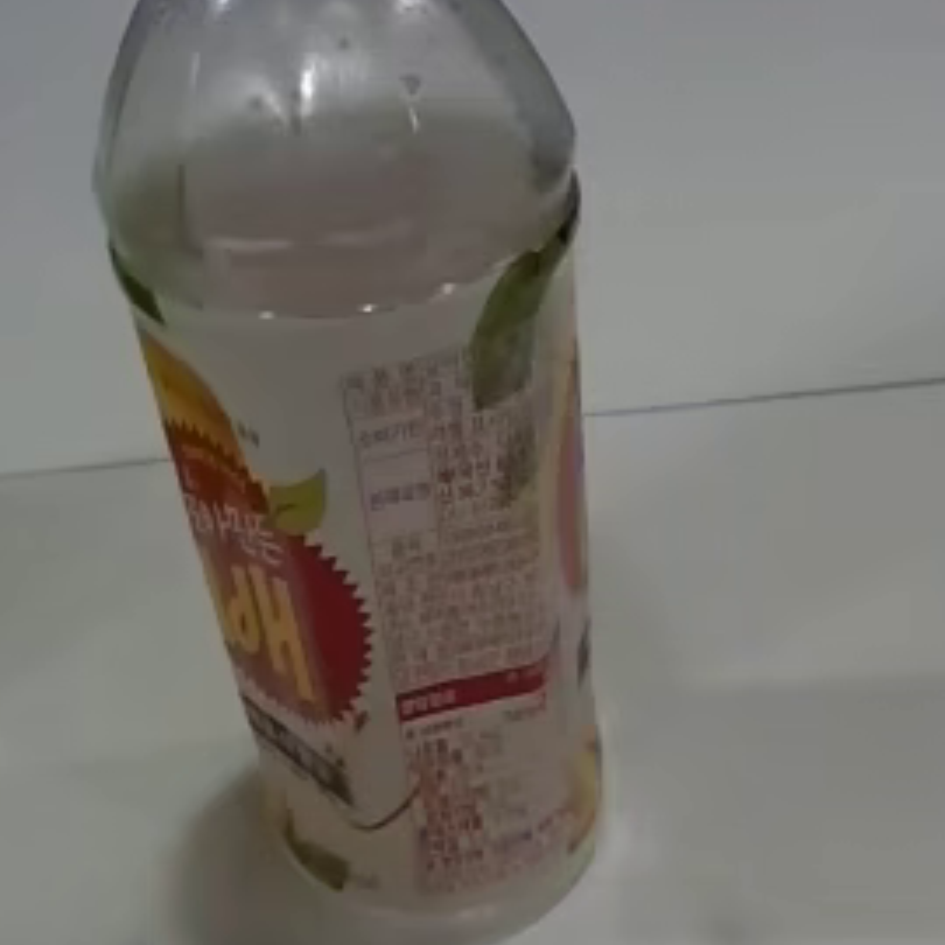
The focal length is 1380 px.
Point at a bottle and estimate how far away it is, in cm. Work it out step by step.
Location: (351, 330)
Opposite edges: (117, 282), (572, 265)
Span in the image = √((572 − 117)² + (282 − 265)²) = 455 px
True span ≈ 6.3 cm
Depth = focal length × true span ÷ span in the image = 1380 × 6.3 ÷ 455 = 19.1 cm
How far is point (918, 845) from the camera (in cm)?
28.5
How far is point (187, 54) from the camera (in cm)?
17.1
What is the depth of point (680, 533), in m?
0.364
